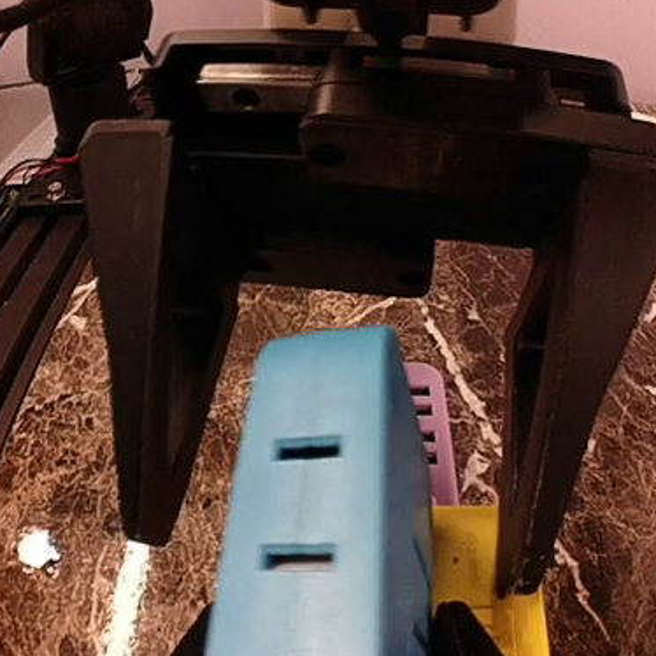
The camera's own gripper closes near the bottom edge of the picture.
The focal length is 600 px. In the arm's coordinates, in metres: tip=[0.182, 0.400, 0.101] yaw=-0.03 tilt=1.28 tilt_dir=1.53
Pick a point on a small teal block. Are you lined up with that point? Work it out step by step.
Small teal block: pixel (314, 653)
Where the gripper would land, going straight down: (337, 631)
Offset right in the image ~ -0.004 m
Offset up in the image ~ -0.016 m
Image right, in the arm's axes = (cos(yaw), sin(yaw)) = (cos(-0.03), sin(-0.03)) = (1.000, -0.030)
Image up, in the arm's axes = (-sin(yaw), cos(yaw)) = (0.030, 1.000)
Move = offset right * image right + offset up * image up = -0.004 * (1.000, -0.030) + (-0.016) * (0.030, 1.000) = (-0.004, -0.016) m
Target = tip + move = (0.182, 0.400) + (-0.004, -0.016) = (0.178, 0.384) m
Distance to move = sqrt((-0.004)**2 + (-0.016)**2) = 0.016 m
Lined up (within 0.02 m)? 0.016 < 0.02, so yes
